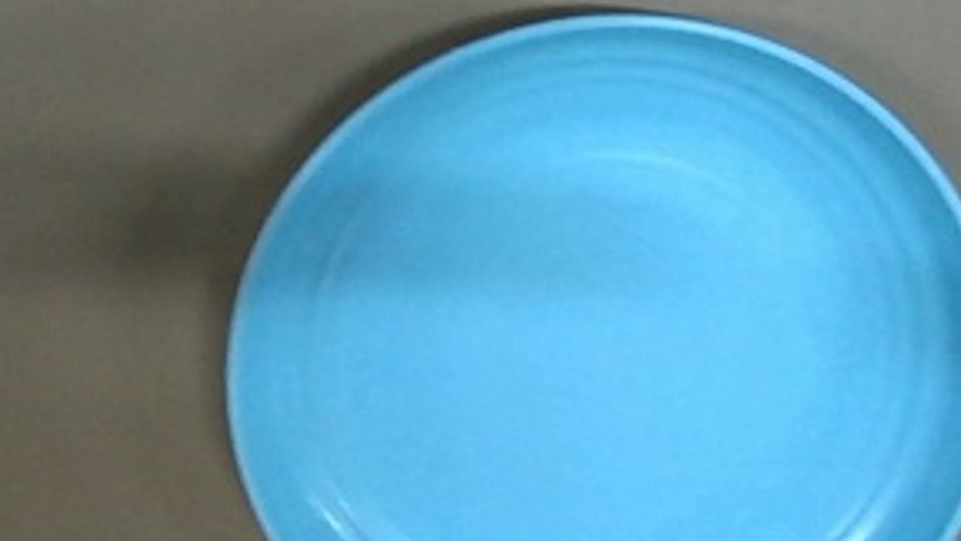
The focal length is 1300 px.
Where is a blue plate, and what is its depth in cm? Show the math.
Pixel: (618, 322)
Edges: (270, 539), (956, 195)
Size in the image = √((956 − 270)² + (539 − 195)²) = 767 px
True size ≈ 19.5 cm
Depth = focal length × true size / size in the image = 1300 × 19.5 / 767 = 33.1 cm
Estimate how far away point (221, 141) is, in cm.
34.0
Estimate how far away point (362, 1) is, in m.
0.330
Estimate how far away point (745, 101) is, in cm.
32.5
